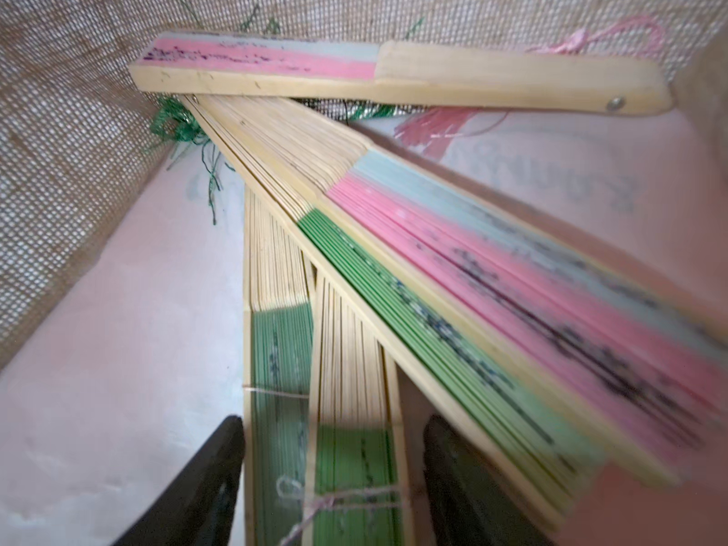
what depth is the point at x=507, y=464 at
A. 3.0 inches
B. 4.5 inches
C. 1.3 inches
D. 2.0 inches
A. 3.0 inches
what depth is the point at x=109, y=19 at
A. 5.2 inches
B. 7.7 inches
A. 5.2 inches
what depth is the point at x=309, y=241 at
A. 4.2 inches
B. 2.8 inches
A. 4.2 inches
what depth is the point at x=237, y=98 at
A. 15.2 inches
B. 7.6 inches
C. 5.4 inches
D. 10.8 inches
C. 5.4 inches
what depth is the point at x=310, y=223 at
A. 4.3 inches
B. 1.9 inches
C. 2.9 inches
A. 4.3 inches
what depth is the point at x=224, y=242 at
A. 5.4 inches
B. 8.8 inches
A. 5.4 inches
